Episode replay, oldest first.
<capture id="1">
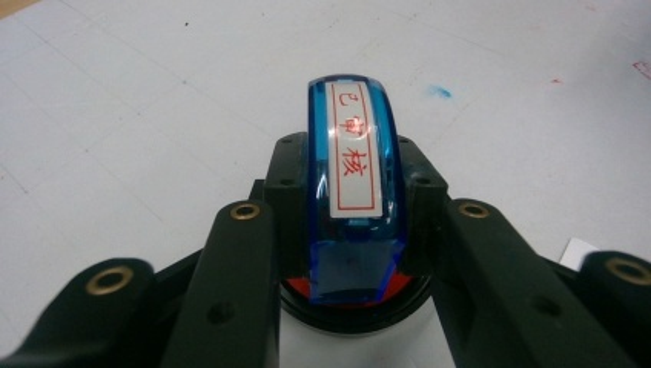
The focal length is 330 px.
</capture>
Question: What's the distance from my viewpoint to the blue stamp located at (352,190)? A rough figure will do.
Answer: 8cm.

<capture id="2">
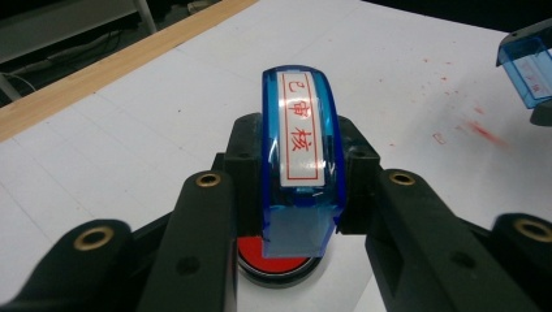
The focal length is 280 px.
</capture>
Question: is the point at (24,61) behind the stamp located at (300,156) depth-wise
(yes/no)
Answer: Yes.

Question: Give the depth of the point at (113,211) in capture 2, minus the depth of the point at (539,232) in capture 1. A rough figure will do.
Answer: 10cm.

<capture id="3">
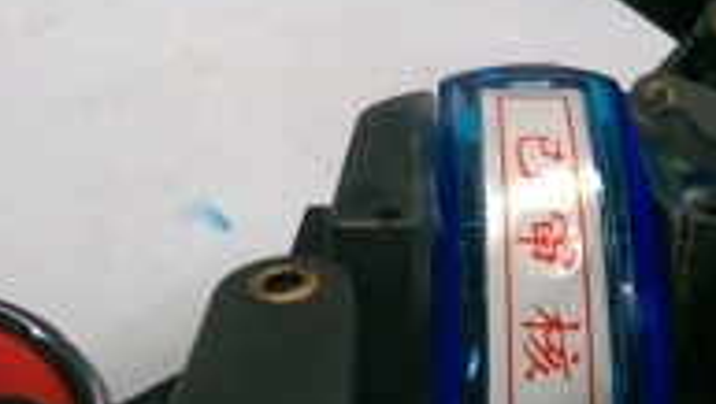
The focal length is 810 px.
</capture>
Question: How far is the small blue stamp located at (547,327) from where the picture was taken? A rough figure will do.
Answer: 8cm.

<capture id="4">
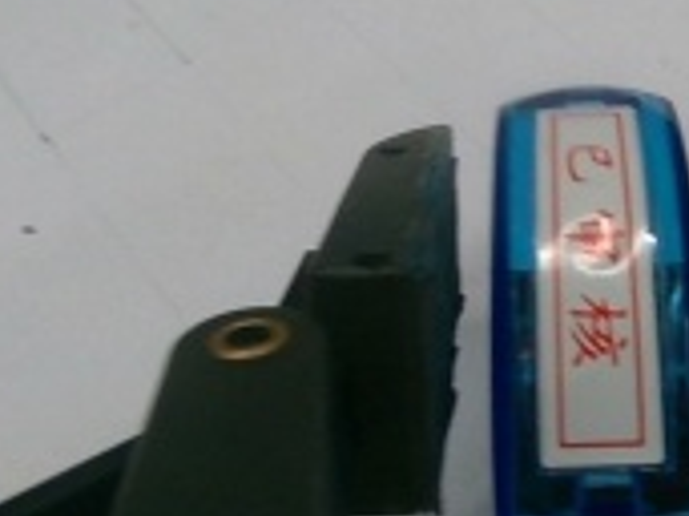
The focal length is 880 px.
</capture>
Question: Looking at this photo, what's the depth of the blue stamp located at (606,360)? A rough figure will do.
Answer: 7cm.

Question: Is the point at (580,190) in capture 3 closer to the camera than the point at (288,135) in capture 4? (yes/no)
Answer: Yes.

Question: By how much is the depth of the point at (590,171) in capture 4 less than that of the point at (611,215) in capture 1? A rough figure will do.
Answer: 5cm.

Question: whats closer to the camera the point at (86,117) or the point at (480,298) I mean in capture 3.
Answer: The point at (480,298).

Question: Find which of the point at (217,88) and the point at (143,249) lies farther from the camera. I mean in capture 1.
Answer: The point at (217,88).

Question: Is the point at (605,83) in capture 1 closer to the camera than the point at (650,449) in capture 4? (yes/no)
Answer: No.

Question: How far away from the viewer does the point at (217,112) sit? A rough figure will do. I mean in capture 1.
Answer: 17cm.

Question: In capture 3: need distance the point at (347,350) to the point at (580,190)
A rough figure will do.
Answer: 4cm.

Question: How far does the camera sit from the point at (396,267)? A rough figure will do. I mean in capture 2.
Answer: 7cm.

